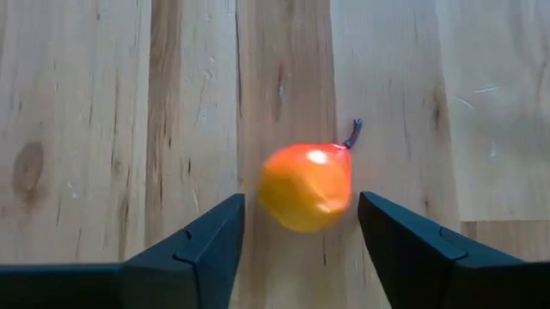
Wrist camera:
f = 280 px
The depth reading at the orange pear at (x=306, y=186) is 9.3cm.
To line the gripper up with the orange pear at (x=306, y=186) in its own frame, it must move 1.3cm up.
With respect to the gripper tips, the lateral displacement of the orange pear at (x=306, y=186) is 0.2cm to the left.
